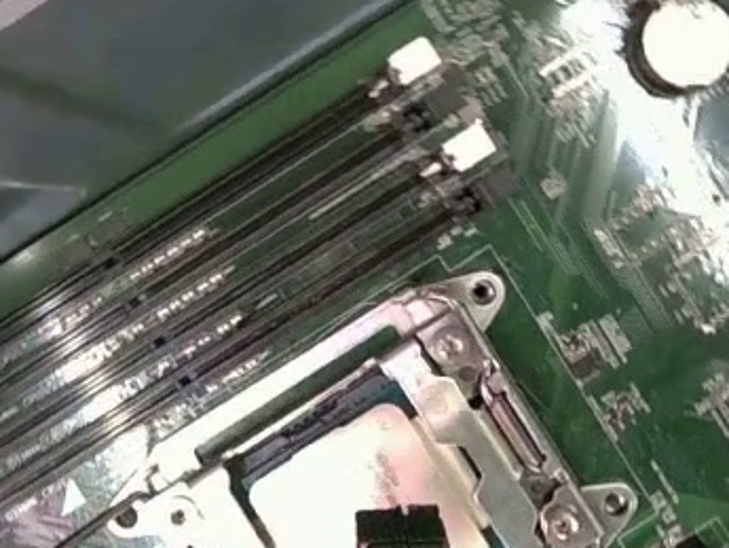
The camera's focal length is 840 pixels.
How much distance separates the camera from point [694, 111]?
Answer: about 0.184 meters
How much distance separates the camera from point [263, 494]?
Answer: about 0.183 meters
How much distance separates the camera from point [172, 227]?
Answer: about 0.183 meters
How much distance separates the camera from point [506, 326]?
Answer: about 0.188 meters
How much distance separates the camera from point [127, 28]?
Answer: about 0.103 meters
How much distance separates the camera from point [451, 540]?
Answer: about 0.183 meters
